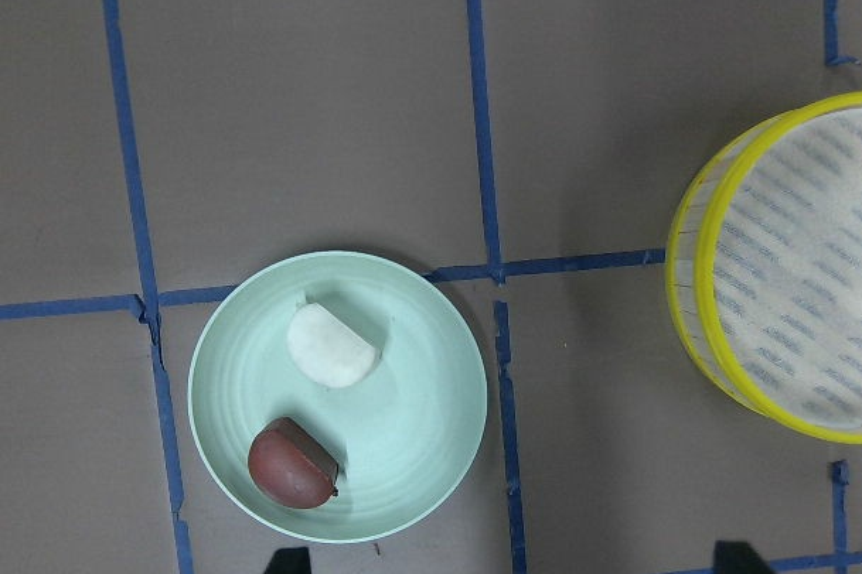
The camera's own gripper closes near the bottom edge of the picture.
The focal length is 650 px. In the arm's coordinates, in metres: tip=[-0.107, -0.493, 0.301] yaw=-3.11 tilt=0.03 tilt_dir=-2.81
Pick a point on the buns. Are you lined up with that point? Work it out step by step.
Buns: at (293, 464)
Where the gripper would land: (462, 368)
Error right in the picture ~ -0.113 m
Error up in the picture ~ -0.058 m
Picture right, in the arm's axes = (cos(yaw), sin(yaw)) = (cos(-3.11), sin(-3.11)) = (-1.000, -0.032)
Picture up, in the arm's axes = (-sin(yaw), cos(yaw)) = (0.032, -1.000)
Move = error right * picture right + error up * picture up = -0.113 * (-1.000, -0.032) + (-0.058) * (0.032, -1.000) = (0.111, 0.062) m
Target = tip + move = (-0.107, -0.493) + (0.111, 0.062) = (0.004, -0.431) m
Distance to move = sqrt(0.111**2 + 0.062**2) = 0.127 m
Lined up (within 0.02 m)? 0.127 >= 0.02, so no
